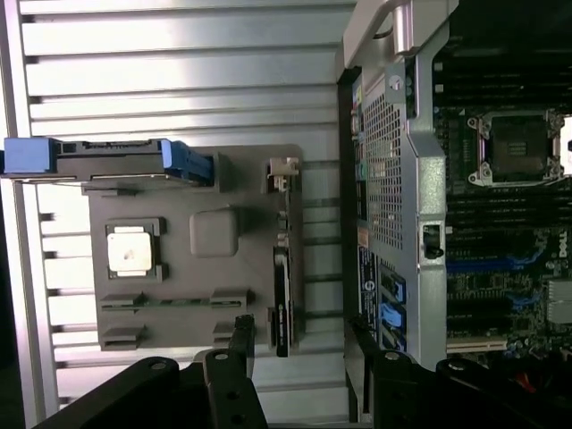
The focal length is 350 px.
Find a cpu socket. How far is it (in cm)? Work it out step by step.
Position in the image: (519, 142)
Opposite edges: (477, 148), (559, 148)
Size in pixels = 559 − 477 = 82 px
Actual size ≈ 8.2 cm
Distance = focal length × actual size ÷ size in pixels = 350 × 8.2 ÷ 82 = 35.0 cm
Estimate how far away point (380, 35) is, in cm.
24.5
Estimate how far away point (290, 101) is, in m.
0.363
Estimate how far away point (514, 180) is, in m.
0.352
